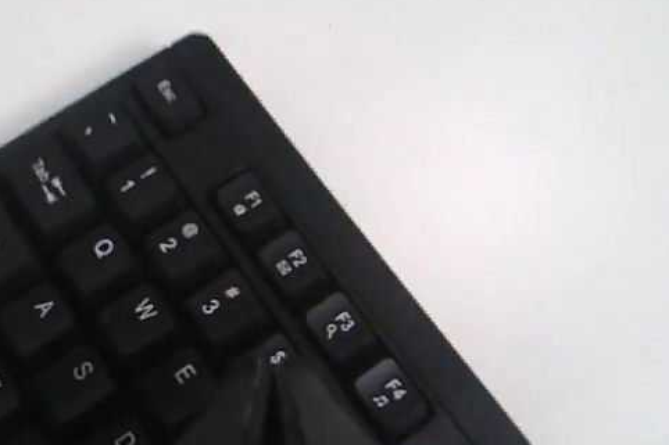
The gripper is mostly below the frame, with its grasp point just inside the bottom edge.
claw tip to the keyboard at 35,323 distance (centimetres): 7
